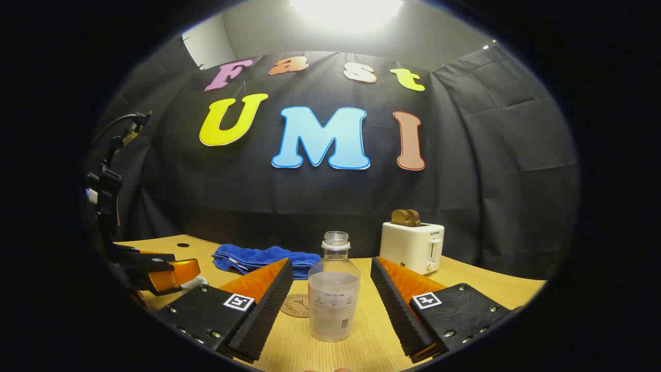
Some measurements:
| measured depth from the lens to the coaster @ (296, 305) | 22.2 cm |
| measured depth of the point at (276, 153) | 54.5 cm |
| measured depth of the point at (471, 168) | 60.8 cm |
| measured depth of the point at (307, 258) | 40.4 cm |
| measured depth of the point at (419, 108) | 64.0 cm |
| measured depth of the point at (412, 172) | 57.9 cm |
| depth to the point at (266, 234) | 51.4 cm |
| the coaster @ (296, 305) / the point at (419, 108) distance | 94.7 cm |
